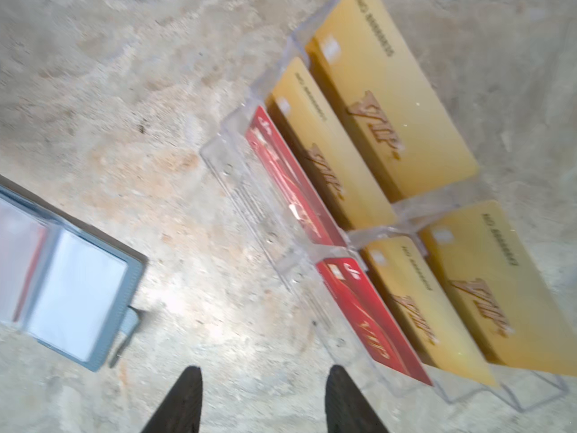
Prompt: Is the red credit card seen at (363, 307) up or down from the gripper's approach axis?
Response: Down.

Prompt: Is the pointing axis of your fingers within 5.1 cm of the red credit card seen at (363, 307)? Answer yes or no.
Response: No.

